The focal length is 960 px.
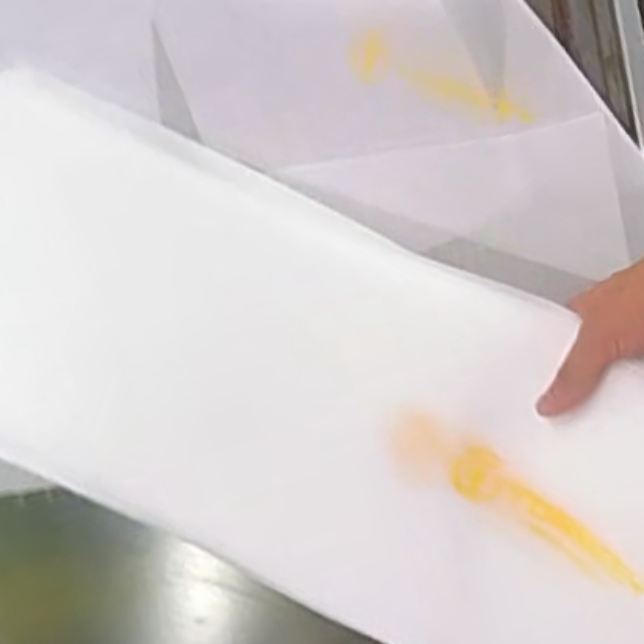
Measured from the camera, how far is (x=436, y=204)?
2.294 feet

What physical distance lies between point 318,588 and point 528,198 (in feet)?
1.011

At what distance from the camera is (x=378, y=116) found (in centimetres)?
71.7

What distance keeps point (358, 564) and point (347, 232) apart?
0.713 feet

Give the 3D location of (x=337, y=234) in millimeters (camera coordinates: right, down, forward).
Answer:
(12, -59, 643)

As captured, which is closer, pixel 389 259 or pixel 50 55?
pixel 389 259

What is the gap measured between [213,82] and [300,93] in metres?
0.068

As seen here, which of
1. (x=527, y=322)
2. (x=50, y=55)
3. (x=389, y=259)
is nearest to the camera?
(x=527, y=322)

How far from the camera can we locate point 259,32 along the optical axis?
74.3 centimetres

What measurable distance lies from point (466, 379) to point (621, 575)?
0.153 m

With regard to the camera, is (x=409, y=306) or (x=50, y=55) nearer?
(x=409, y=306)

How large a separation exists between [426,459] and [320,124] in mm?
266

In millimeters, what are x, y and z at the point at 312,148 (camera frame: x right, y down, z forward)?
(-5, -129, 719)

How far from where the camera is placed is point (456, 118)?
709 millimetres

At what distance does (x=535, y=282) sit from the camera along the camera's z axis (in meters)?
0.668

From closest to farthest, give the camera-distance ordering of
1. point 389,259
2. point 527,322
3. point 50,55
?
point 527,322, point 389,259, point 50,55

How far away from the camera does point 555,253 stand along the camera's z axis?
0.669 metres

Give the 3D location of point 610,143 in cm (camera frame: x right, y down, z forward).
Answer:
(20.8, -12.9, 67.2)

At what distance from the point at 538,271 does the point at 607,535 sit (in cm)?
21.1

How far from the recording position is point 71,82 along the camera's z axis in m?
0.737

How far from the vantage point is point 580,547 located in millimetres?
545

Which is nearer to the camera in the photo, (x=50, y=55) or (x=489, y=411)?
(x=489, y=411)

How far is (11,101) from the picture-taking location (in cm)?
72.7
